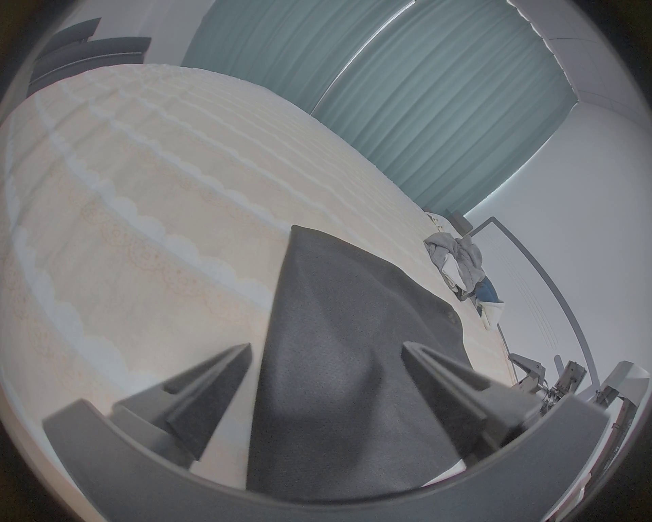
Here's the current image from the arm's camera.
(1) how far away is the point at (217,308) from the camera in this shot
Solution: It's roughly 9.0 centimetres from the lens.
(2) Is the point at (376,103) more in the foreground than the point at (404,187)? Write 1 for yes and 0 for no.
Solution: 1
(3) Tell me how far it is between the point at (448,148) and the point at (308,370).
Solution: Straight line: 181.0 centimetres.
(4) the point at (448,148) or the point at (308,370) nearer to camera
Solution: The closer one is the point at (308,370).
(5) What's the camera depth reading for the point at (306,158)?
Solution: Its depth is about 32.4 centimetres.
